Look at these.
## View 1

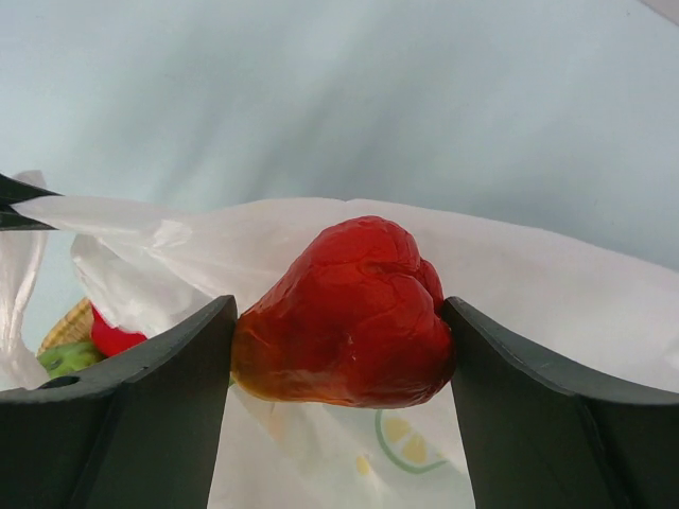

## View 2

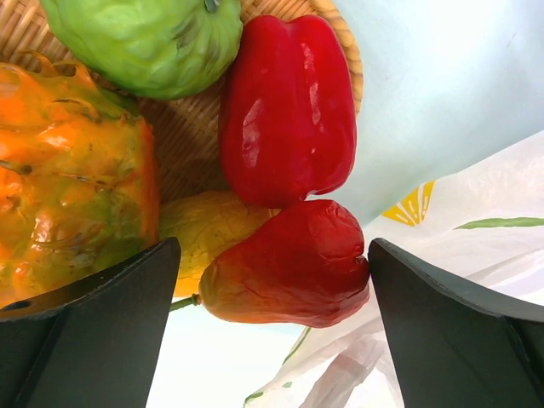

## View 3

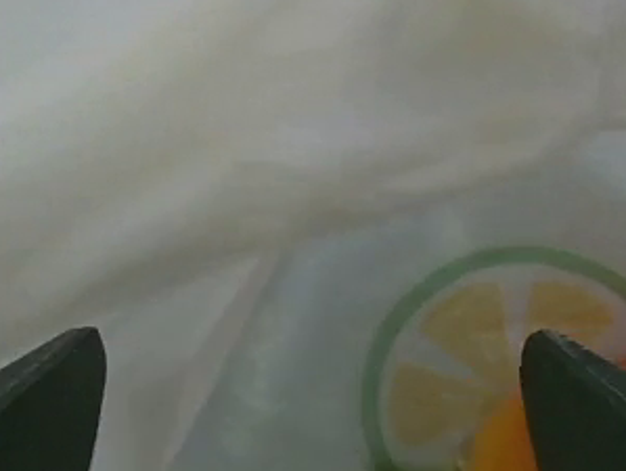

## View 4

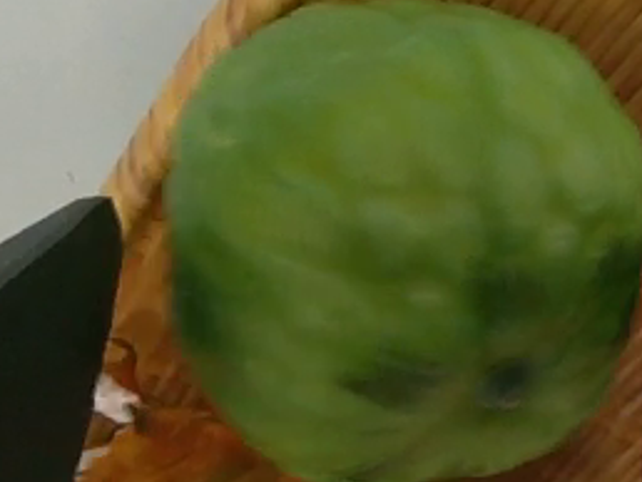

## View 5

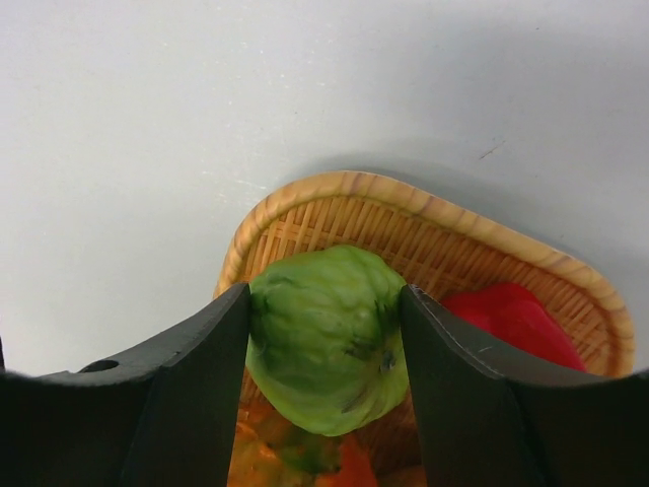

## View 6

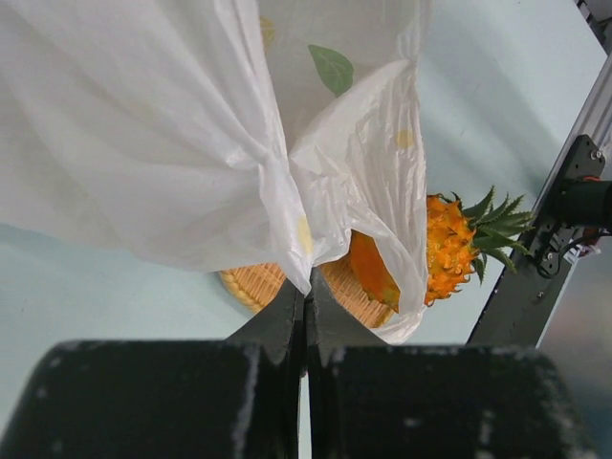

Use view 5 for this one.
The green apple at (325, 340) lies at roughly 0.131 m from the camera.
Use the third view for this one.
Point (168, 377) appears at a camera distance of 0.177 m.
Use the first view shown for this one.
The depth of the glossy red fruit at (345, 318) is 0.119 m.
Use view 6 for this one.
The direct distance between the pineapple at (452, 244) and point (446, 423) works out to 0.293 m.
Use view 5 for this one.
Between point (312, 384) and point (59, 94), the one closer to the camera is point (312, 384).
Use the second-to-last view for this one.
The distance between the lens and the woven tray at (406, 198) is 0.165 m.
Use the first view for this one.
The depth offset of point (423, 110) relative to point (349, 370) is 0.211 m.
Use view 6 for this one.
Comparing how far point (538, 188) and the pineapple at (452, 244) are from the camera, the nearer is the pineapple at (452, 244).
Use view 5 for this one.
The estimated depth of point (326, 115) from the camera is 0.181 m.
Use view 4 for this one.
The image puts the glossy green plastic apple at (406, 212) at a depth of 0.126 m.
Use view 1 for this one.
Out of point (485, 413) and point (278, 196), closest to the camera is point (485, 413).
